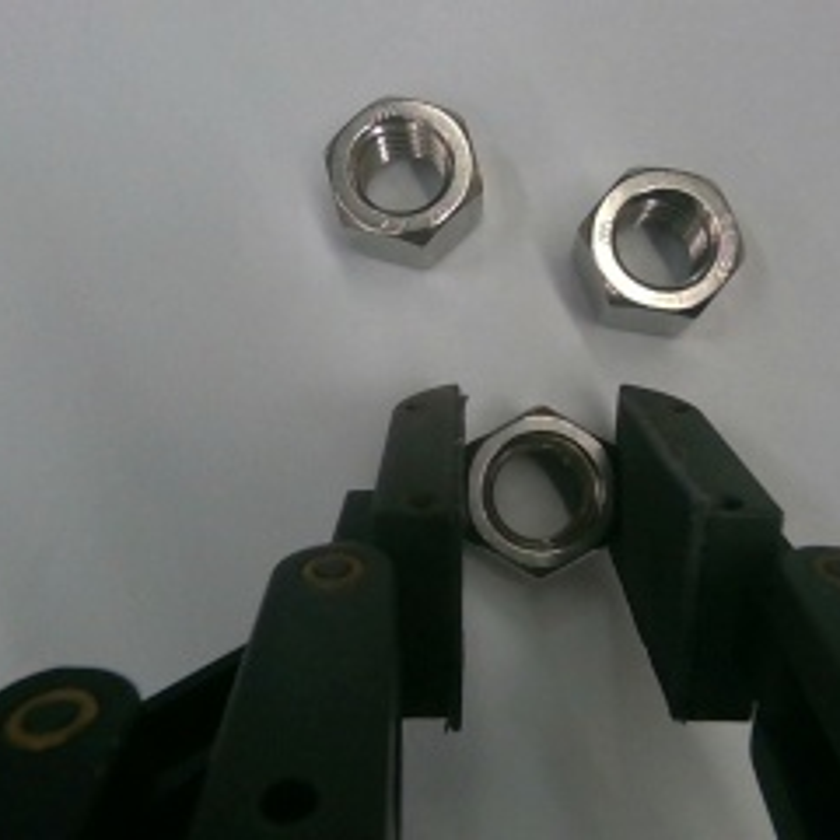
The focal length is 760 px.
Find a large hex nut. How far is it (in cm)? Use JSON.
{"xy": [404, 131], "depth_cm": 10.9}
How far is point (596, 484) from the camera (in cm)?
8.7
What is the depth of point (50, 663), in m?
0.11
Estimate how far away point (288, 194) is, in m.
0.12
